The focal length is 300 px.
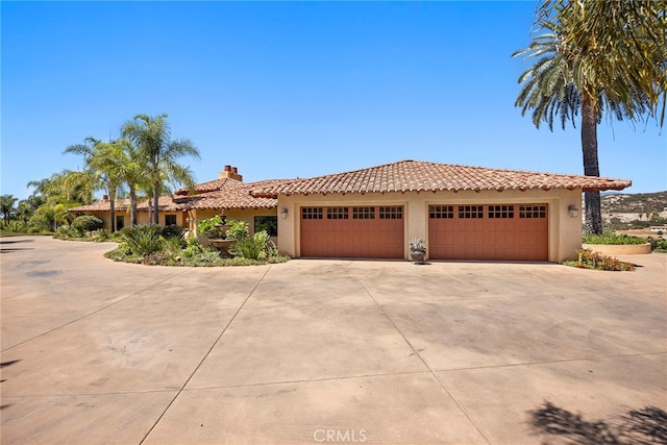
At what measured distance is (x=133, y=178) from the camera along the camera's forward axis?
73.8ft

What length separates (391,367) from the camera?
4.28 meters

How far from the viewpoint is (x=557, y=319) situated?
6.27m

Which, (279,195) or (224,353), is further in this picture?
(279,195)

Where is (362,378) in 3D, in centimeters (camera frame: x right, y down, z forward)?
(37, 204, 398)

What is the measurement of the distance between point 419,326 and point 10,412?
5780 mm

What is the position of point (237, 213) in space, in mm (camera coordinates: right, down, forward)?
(-6446, -627, 20344)

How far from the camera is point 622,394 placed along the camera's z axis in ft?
11.8

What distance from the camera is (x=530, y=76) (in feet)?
68.4

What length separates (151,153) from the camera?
2117 centimetres

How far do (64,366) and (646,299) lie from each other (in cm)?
1237

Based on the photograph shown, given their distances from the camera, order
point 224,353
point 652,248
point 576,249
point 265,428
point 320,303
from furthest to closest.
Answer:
point 652,248 → point 576,249 → point 320,303 → point 224,353 → point 265,428

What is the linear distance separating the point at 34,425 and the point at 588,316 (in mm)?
9126

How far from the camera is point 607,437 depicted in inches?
113

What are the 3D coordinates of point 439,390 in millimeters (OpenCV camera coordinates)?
(1285, 2038, 3695)

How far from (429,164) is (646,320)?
13361mm

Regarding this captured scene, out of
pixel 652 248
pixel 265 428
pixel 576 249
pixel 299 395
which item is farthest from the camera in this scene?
pixel 652 248

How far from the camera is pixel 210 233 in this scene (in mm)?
15867

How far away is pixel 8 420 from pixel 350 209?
1358 cm

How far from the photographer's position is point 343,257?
15.8 m

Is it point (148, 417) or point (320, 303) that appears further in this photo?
point (320, 303)

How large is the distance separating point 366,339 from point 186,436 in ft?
10.1

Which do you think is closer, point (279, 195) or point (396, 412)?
point (396, 412)
